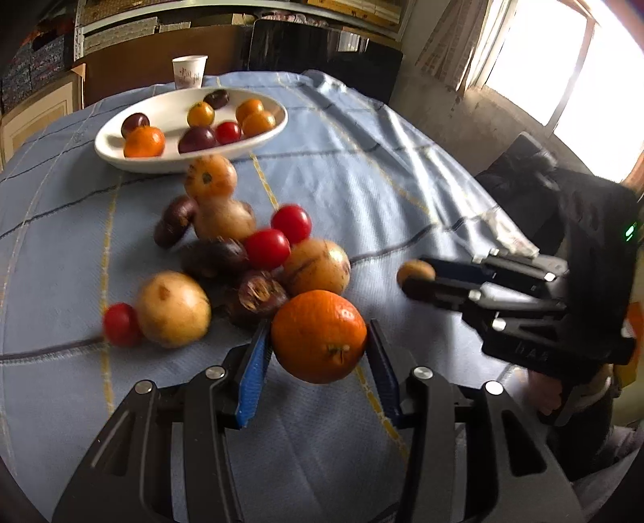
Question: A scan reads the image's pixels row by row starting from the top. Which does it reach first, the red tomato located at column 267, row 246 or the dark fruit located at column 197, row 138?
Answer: the dark fruit

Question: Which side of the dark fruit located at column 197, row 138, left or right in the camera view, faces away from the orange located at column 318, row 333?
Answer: left

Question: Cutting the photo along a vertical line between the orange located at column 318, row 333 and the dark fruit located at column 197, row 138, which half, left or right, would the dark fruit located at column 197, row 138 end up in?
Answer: left

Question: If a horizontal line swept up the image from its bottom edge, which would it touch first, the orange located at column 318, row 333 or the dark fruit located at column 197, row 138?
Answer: the orange

